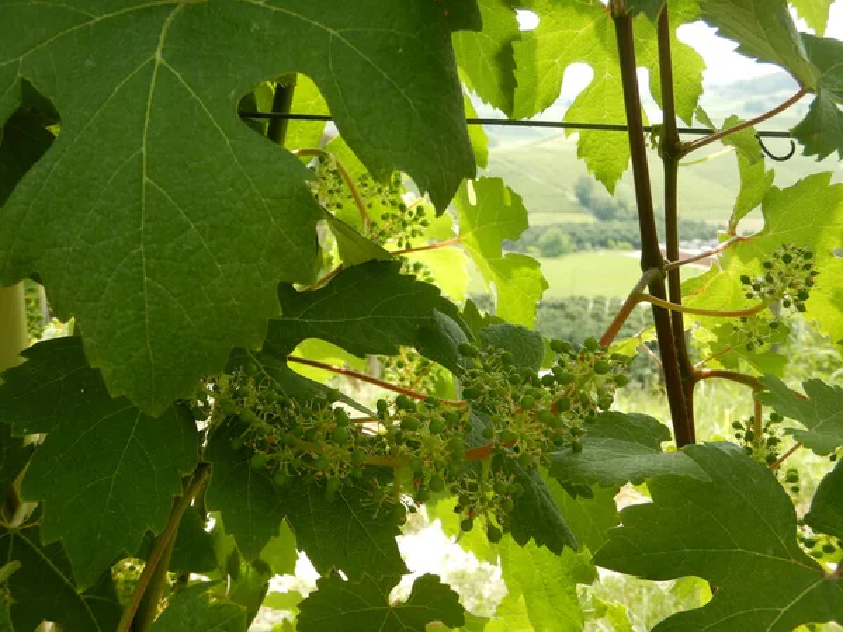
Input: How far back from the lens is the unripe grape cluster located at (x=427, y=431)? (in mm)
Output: 549 mm.
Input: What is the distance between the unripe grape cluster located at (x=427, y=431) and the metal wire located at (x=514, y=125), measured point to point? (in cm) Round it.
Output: 20 cm.
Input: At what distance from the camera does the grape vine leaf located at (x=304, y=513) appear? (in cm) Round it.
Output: 59 cm.
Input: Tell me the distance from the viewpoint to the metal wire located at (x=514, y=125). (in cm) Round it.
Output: 68 cm.
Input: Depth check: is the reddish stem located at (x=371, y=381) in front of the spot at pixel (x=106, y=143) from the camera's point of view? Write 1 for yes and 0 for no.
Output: 0
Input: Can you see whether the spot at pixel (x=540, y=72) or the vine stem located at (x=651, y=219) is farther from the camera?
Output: The spot at pixel (x=540, y=72).
